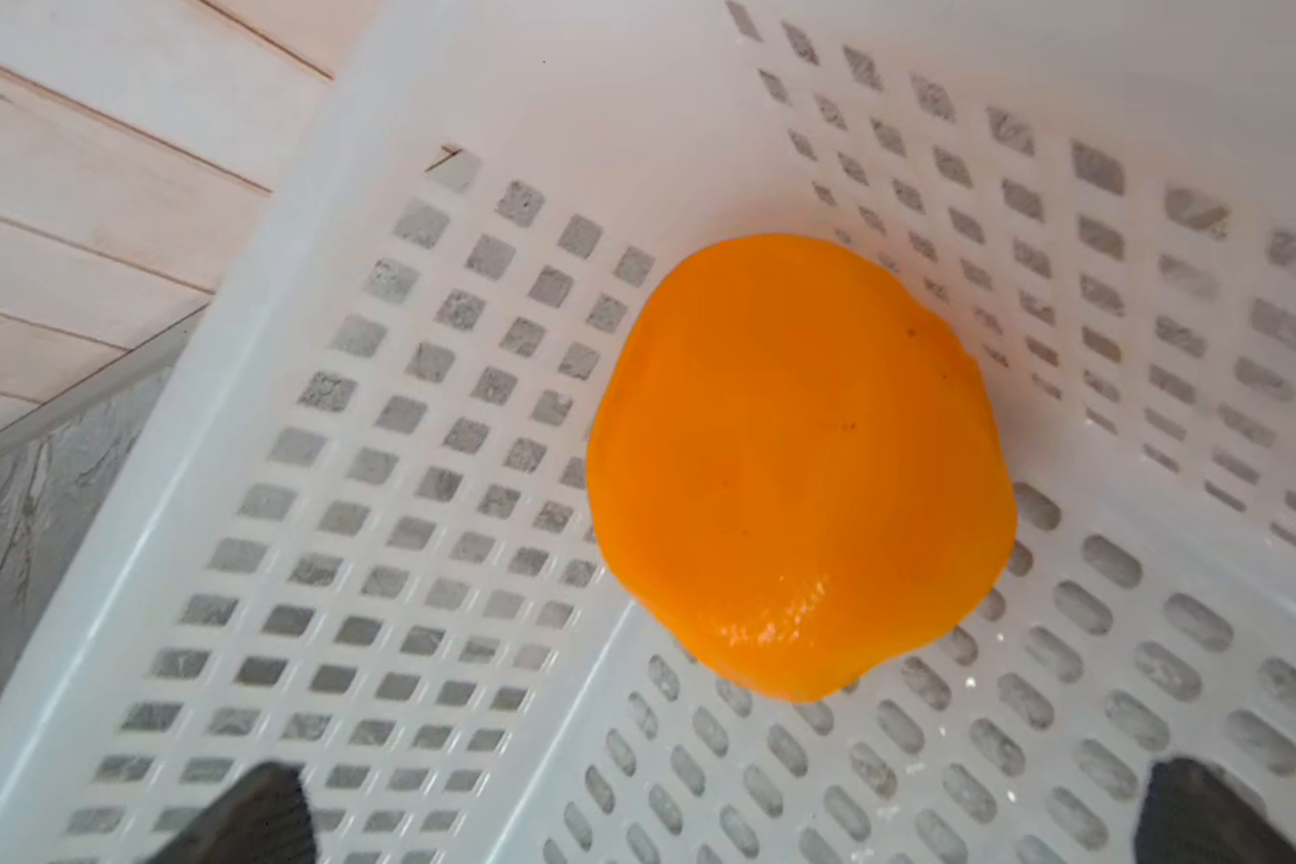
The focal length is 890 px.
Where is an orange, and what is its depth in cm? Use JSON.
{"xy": [799, 473], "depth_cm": 13.7}
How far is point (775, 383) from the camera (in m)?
0.142
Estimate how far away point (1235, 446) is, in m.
0.124
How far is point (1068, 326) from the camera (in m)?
0.132
